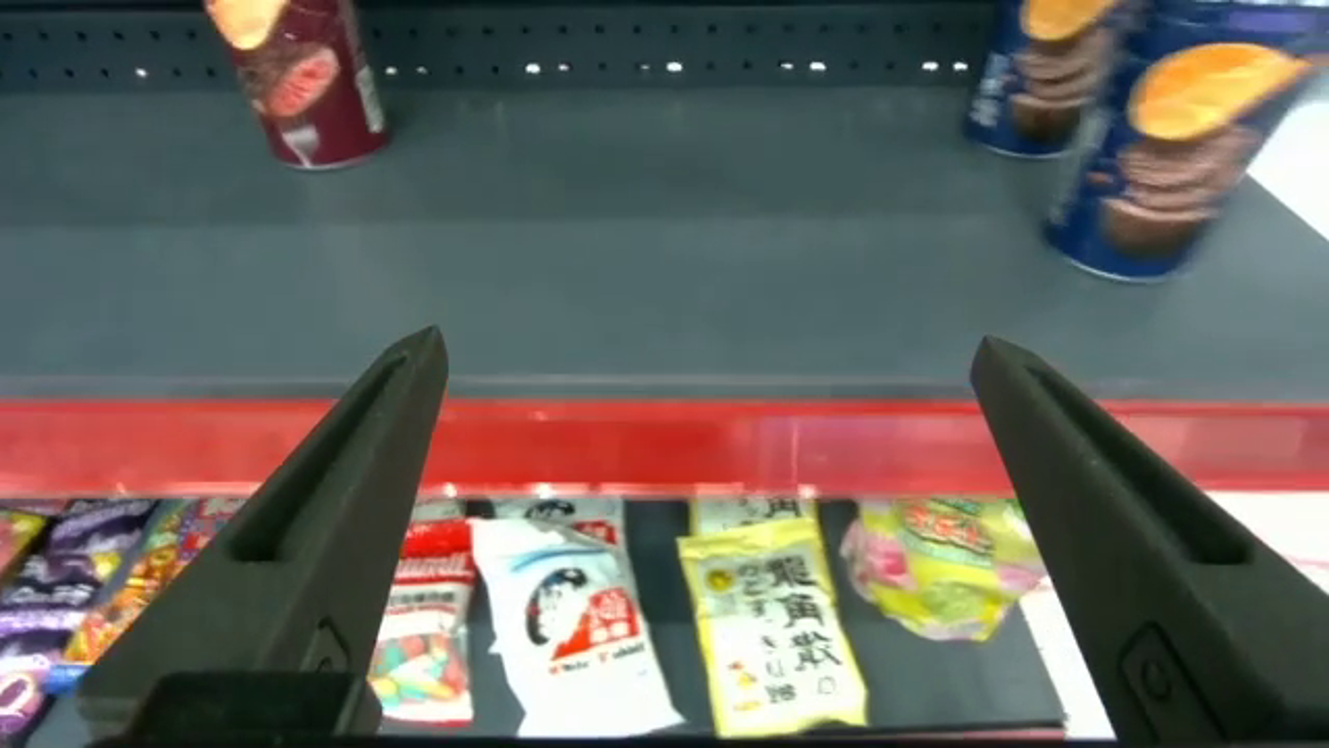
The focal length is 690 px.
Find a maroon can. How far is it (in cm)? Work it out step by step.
Location: (293, 38)
Edge pixels: (244, 92), (363, 57)
Span in pixels = sqrt((363 - 244)^2 + (92 - 57)^2) = 124 px
Real span: about 5.5 cm
Depth = focal length * real span / span in pixels = 690 * 5.5 / 124 = 30.6 cm
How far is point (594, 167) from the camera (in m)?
0.335
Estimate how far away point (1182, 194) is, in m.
0.248
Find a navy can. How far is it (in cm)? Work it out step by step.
Location: (1211, 75)
Edge pixels: (1114, 76), (1248, 162)
Span in pixels = sqrt((1248 - 1114)^2 + (162 - 76)^2) = 159 px
Real span: about 5.4 cm
Depth = focal length * real span / span in pixels = 690 * 5.4 / 159 = 23.4 cm
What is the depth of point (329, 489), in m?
0.088
